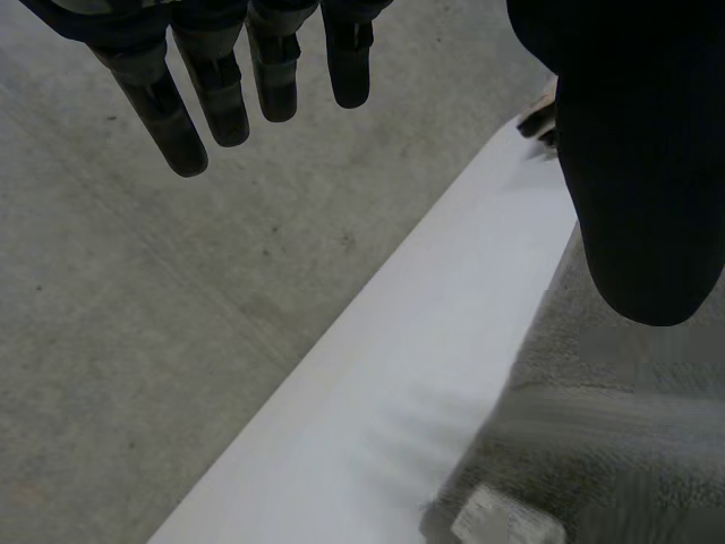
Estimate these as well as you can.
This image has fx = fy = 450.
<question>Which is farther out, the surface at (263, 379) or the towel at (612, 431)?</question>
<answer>The surface at (263, 379)</answer>
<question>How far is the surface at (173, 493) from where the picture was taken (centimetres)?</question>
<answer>58.9 cm</answer>
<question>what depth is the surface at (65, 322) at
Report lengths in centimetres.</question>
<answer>55.1 cm</answer>
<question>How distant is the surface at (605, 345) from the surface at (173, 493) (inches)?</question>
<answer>22.4 in</answer>
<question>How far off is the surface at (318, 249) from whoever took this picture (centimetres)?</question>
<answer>71.1 cm</answer>
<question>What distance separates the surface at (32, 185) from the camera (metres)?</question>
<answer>0.547 m</answer>
